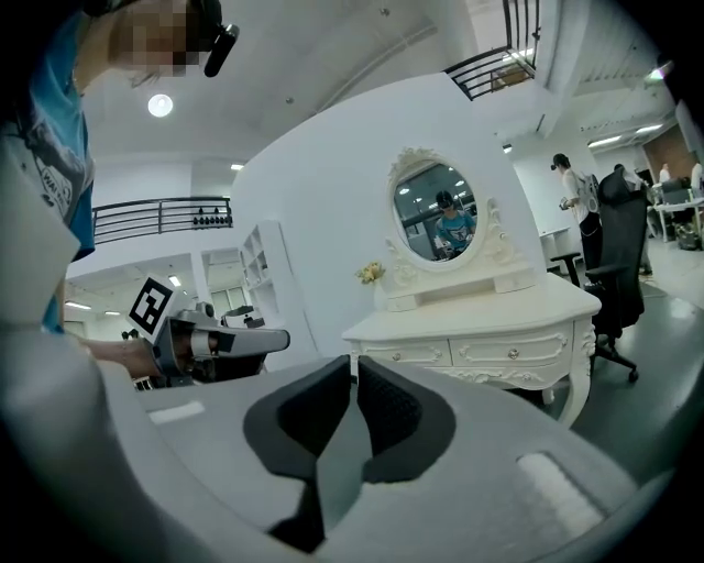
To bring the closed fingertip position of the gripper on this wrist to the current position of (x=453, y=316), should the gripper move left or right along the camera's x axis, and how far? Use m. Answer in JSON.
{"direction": "right", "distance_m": 0.394}

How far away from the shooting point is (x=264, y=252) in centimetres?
160.4

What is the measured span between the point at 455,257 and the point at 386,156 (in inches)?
28.01

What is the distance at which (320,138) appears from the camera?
114.8cm

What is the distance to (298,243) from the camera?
5.205 feet

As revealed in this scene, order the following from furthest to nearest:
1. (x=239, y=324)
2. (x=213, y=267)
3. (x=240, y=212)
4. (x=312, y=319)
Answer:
(x=213, y=267) > (x=240, y=212) > (x=239, y=324) > (x=312, y=319)

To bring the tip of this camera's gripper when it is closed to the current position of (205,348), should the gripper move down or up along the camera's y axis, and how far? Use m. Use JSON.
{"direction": "down", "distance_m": 0.020}

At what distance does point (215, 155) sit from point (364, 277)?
528.9 cm

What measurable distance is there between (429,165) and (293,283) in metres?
1.604

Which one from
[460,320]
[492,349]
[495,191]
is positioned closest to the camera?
[492,349]

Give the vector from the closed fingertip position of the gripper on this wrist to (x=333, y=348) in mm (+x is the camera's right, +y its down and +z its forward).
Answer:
(-170, 634, 1451)

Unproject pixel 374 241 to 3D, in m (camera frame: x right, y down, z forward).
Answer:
(0.145, -0.235, 1.045)

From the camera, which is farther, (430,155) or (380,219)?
(380,219)

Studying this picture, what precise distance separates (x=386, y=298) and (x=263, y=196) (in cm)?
207.0

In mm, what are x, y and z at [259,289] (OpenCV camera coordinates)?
(-1220, 154, 2024)

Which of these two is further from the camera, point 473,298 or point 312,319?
point 312,319

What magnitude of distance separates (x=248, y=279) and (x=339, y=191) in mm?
1829

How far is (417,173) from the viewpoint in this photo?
0.801m

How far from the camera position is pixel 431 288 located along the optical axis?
777 millimetres

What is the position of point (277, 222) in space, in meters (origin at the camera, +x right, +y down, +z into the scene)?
(-0.848, -0.635, 1.765)

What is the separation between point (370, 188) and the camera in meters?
0.984

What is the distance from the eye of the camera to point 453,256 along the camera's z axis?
780 millimetres

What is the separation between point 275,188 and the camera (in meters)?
1.709

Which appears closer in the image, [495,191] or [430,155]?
[495,191]

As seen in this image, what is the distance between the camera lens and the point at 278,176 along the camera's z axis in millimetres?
1632

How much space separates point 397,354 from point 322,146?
1543mm

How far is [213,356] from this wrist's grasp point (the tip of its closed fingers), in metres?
0.142
